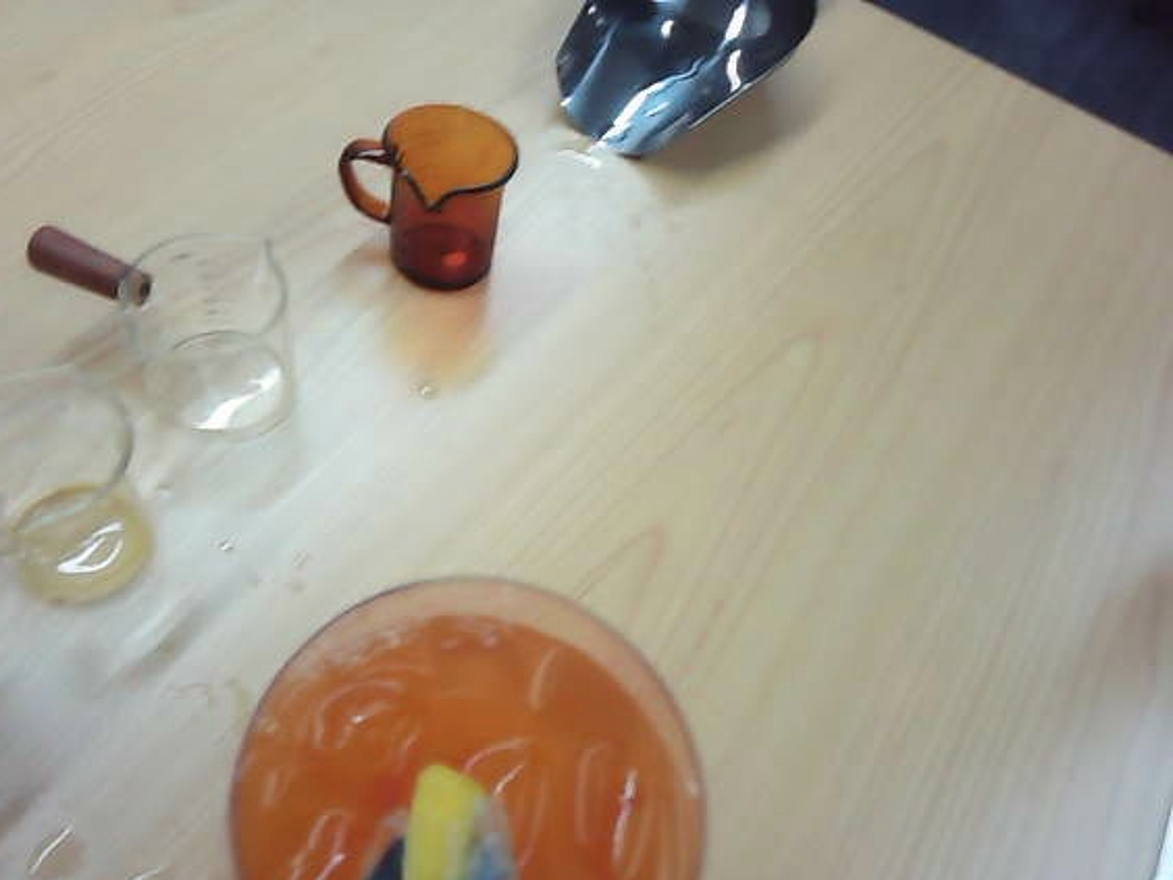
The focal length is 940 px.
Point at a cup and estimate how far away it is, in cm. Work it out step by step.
Pixel: (450, 154)
Endpoints: (395, 118), (492, 256)
Apparent span = √((492 − 395)² + (256 − 118)²) = 169 px
Physical span ≈ 7.2 cm
Distance = focal length × physical span / apparent span = 940 × 7.2 / 169 = 40.0 cm
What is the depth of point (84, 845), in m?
0.298
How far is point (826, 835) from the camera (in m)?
0.335
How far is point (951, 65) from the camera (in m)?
0.622
